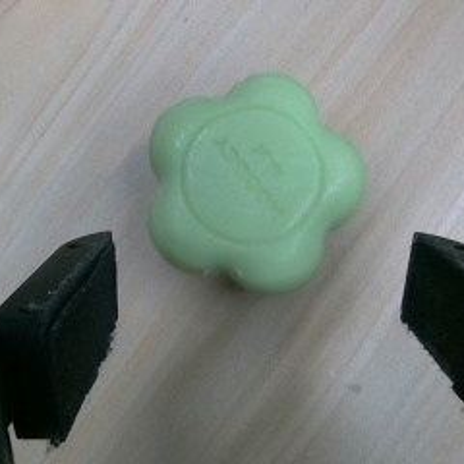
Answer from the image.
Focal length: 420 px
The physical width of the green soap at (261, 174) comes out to 5.7 centimeters.
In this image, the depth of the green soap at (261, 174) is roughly 11.4 centimeters.
